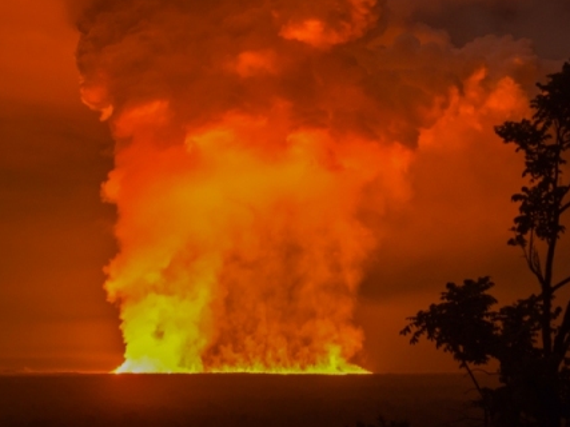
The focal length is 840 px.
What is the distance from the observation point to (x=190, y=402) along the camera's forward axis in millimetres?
65993

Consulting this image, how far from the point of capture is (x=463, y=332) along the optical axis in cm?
1571

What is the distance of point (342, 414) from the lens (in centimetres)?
6044

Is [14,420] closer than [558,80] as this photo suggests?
No

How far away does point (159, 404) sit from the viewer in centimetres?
6439

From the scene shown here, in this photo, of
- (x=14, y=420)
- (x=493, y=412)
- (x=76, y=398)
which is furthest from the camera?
(x=76, y=398)

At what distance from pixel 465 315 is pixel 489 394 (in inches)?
68.0

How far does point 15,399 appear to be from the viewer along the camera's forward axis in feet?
247

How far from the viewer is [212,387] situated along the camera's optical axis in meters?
75.0

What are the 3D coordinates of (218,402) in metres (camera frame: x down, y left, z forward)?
(14.75, 5.14, 66.91)

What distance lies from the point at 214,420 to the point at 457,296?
43989 millimetres

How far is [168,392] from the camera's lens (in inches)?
2781

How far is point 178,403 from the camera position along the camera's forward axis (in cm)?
6524

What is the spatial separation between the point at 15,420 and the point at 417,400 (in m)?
30.3

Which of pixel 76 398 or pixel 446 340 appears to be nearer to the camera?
pixel 446 340

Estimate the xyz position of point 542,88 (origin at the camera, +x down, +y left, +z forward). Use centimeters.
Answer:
(-243, -502, 1594)

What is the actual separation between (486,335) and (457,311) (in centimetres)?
71

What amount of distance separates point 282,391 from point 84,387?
19622 mm

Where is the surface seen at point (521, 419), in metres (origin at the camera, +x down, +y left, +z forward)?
(3.65, -4.17, 14.70)

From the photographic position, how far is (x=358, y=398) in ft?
232

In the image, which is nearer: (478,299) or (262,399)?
(478,299)

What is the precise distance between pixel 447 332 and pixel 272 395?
5653 cm

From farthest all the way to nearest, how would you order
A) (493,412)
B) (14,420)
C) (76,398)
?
(76,398) > (14,420) > (493,412)
